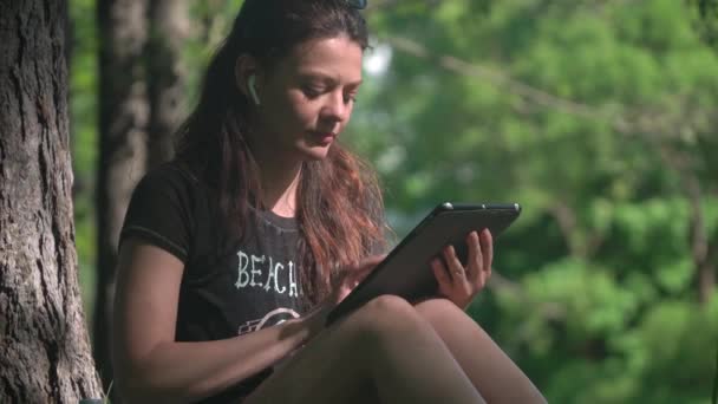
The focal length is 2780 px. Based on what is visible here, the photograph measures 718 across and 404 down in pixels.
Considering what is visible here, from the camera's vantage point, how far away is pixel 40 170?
618 centimetres

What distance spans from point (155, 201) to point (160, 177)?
0.42 feet

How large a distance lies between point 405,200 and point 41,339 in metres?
46.1

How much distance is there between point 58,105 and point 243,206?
0.59m

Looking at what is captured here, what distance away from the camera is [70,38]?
10805 mm

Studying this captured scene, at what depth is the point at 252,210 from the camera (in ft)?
20.0

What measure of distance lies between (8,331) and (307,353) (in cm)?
88

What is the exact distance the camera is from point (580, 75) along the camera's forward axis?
46687 millimetres

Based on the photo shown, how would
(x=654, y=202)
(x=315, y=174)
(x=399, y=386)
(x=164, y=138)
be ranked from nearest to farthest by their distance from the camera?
(x=399, y=386) < (x=315, y=174) < (x=164, y=138) < (x=654, y=202)

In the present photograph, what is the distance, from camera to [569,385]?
4656 centimetres

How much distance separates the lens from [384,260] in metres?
5.48

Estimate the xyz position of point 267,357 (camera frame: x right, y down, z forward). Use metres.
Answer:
(-0.18, 0.31, 5.51)

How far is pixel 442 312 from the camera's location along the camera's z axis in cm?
589

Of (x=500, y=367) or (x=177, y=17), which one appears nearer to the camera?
(x=500, y=367)

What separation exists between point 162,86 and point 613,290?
111 ft

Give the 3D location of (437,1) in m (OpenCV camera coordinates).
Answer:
(0.57, -1.45, 20.12)

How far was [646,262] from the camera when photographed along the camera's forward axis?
48375mm

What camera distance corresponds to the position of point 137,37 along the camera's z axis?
1352 centimetres

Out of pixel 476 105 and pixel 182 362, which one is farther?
pixel 476 105

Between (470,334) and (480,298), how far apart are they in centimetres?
4499

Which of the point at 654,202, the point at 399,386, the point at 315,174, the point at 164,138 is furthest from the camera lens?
the point at 654,202

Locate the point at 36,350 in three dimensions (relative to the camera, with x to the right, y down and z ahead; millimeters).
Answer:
(-704, 323, 6066)
